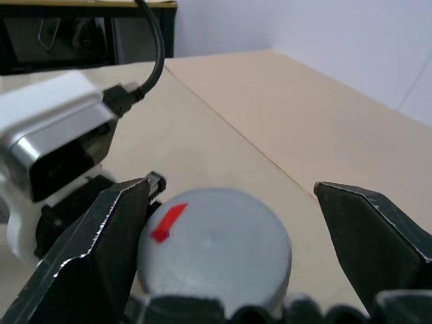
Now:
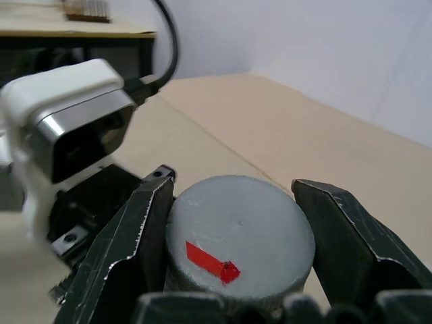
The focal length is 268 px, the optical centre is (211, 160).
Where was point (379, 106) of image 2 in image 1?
[409, 94]
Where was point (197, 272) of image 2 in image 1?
moved
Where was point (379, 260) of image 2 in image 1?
on the gripper
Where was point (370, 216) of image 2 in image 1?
on the gripper
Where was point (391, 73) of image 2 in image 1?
[428, 58]
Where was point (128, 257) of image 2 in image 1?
on the gripper
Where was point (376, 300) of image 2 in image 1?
on the gripper
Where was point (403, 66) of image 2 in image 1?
out of view
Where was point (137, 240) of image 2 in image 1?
on the gripper
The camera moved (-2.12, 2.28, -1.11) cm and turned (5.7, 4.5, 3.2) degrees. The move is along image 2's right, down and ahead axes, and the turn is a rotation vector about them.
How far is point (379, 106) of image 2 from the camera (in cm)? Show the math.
Match in image 1: (409, 94)
Lens distortion: small
Corrected for the turn = (409, 94) rotated by (-5.7, -4.5, -3.2) degrees = (372, 115)
Shift in y = 115 - 106 = 9 px, too small to triangulate
Depth by eye ≈ 60.7 cm
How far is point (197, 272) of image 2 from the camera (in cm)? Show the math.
Match in image 1: it moved, so can't triangulate
Depth by eye ≈ 7.2 cm
